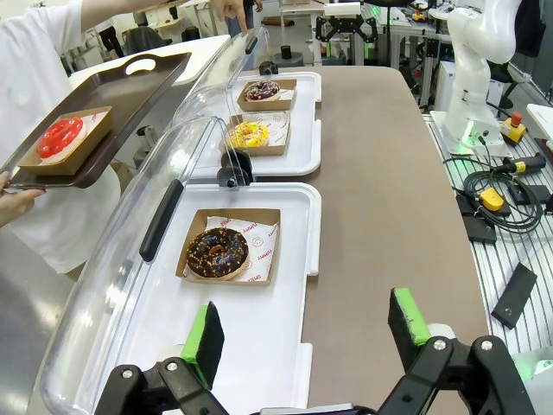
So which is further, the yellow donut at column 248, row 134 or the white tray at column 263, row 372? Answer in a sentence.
Seen from the camera, of the yellow donut at column 248, row 134 and the white tray at column 263, row 372 the further one is the yellow donut.
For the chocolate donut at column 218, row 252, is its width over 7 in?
no
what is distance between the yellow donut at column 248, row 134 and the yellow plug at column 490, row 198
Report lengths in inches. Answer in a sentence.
Taking depth into account, the yellow donut at column 248, row 134 and the yellow plug at column 490, row 198 are 23 in apart.
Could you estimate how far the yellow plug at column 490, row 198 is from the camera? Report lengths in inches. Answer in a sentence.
From the viewpoint of this photo, the yellow plug at column 490, row 198 is 25 in away.
